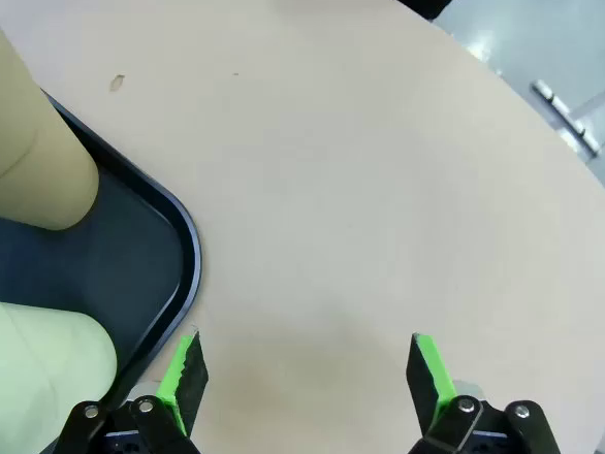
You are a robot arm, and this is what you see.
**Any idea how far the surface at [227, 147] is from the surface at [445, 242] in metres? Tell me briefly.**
Around 0.176 m.

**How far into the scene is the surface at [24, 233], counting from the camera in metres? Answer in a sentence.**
The depth is 0.226 m.

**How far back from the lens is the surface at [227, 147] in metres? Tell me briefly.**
0.262 m or so.

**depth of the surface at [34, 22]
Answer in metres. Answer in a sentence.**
Its depth is about 0.262 m.

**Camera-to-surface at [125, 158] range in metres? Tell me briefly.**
Somewhere near 0.239 m.

